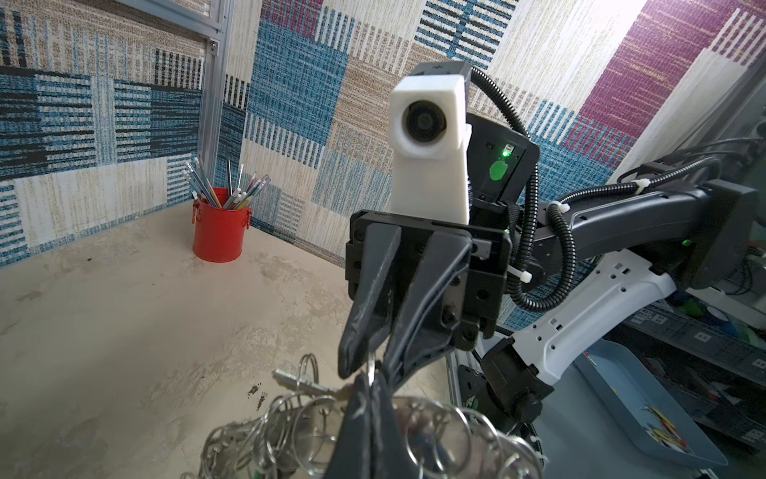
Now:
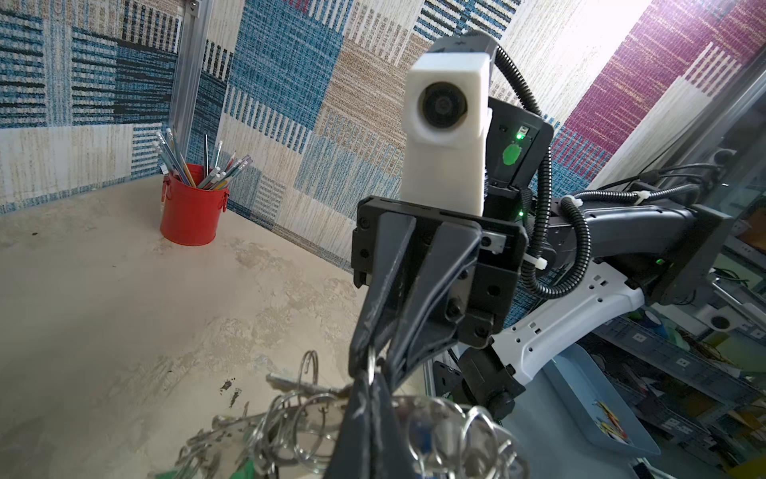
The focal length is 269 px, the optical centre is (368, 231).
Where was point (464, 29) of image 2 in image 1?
[465, 32]
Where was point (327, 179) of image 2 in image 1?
[342, 190]
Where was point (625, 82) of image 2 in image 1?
[642, 62]
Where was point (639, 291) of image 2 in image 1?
[667, 277]
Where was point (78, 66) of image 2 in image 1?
[120, 112]
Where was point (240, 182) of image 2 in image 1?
[262, 200]
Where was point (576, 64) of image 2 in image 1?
[585, 51]
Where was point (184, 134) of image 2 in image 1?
[210, 161]
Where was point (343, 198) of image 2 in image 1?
[359, 208]
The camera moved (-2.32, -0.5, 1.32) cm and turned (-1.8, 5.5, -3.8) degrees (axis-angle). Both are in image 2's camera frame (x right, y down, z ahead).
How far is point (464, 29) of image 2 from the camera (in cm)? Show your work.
Match in image 1: (465, 32)
Lens distortion: small, but non-square pixels can throw off triangulation
Estimated depth ≈ 51.8 cm
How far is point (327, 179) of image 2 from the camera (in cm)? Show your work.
Match in image 1: (342, 190)
Lens distortion: small
Corrected for the turn = (342, 190) rotated by (1.8, -5.5, 3.8) degrees = (319, 178)
Disparity in x = 319 - 327 = -8 px, too small to triangulate
Estimated depth ≈ 66.8 cm
